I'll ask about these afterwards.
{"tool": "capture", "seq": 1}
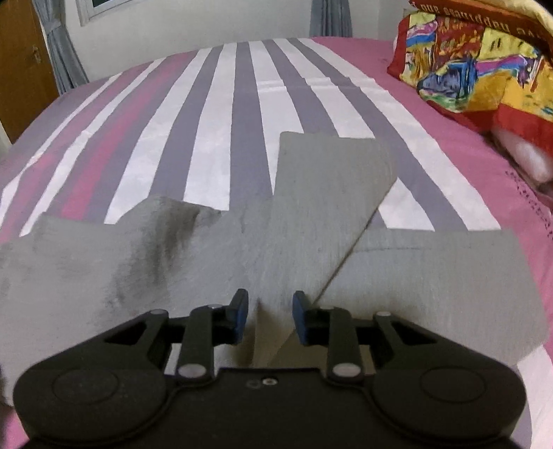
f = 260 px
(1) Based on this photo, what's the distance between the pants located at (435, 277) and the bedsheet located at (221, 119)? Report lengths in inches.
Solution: 14.9
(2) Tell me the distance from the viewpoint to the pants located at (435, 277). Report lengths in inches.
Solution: 7.9
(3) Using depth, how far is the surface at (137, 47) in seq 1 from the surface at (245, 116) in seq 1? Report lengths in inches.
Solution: 64.0
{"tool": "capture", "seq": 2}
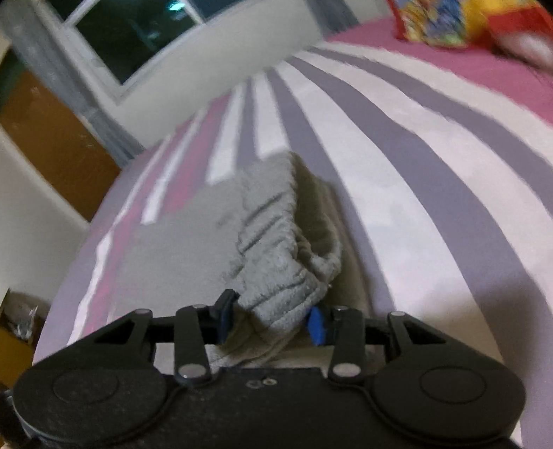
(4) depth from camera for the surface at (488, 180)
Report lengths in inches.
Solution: 7.1
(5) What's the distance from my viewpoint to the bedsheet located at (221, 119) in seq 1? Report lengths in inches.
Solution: 15.7
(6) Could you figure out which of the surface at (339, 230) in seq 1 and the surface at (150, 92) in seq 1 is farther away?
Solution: surface at (150, 92) in seq 1
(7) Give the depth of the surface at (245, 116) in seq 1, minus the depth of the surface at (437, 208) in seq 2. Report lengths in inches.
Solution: 8.0
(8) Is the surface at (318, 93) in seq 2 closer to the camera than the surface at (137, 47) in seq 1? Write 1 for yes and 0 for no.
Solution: 1
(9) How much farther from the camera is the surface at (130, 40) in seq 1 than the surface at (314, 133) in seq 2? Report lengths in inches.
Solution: 32.8
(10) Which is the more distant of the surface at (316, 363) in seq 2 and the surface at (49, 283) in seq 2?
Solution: surface at (49, 283) in seq 2
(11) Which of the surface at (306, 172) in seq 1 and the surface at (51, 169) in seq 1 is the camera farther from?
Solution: surface at (51, 169) in seq 1
